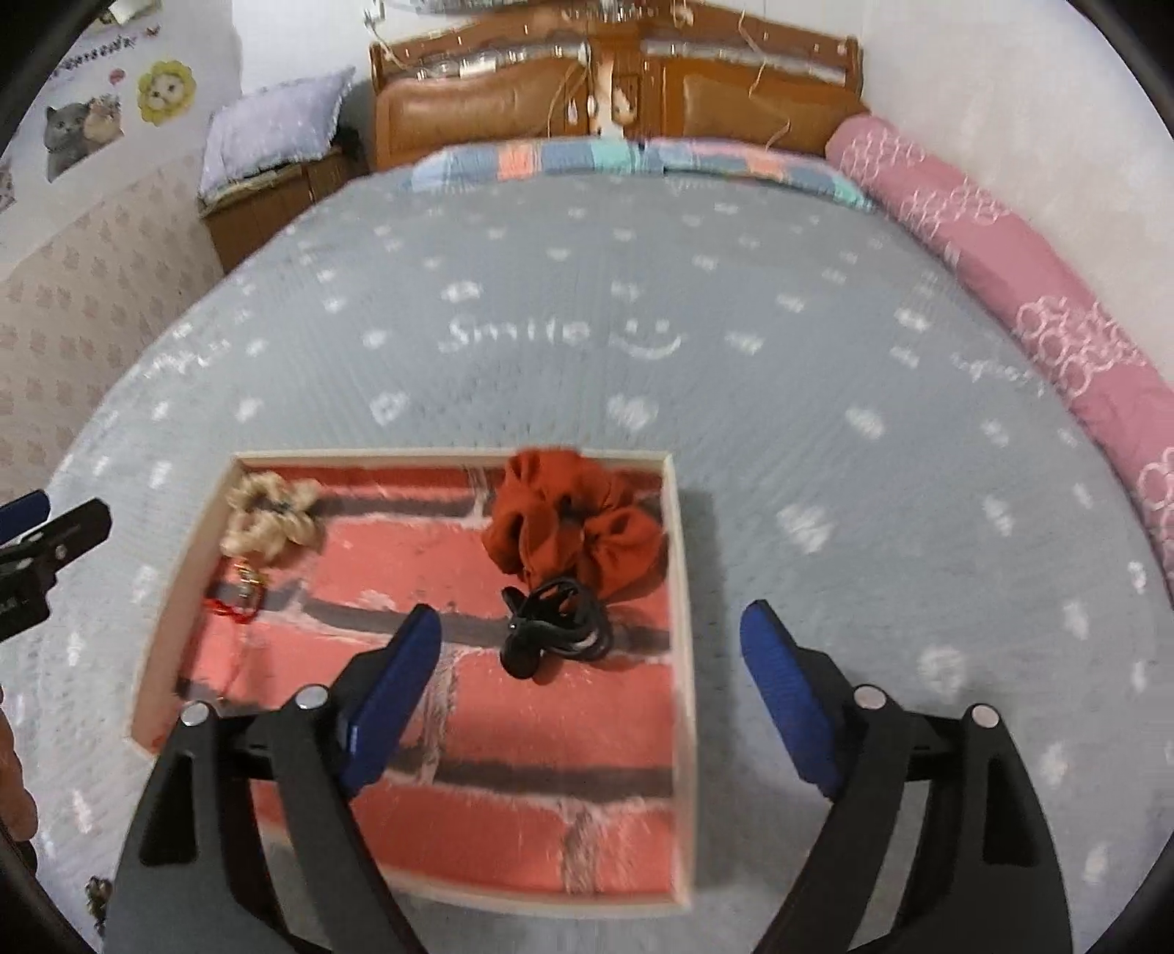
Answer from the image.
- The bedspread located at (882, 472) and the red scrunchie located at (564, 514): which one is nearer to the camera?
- The red scrunchie
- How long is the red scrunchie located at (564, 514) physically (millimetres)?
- 91 mm
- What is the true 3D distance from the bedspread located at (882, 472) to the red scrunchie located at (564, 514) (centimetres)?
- 25.0 cm
